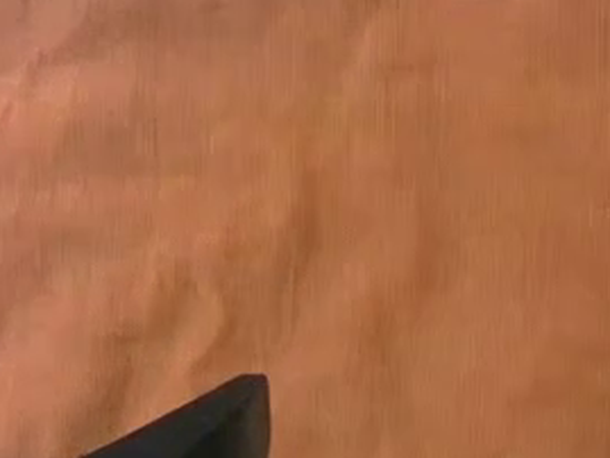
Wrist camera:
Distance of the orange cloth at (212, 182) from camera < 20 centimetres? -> Yes.
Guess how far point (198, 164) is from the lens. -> 15.4 centimetres.
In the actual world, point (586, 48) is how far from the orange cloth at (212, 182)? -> 7.7 centimetres.
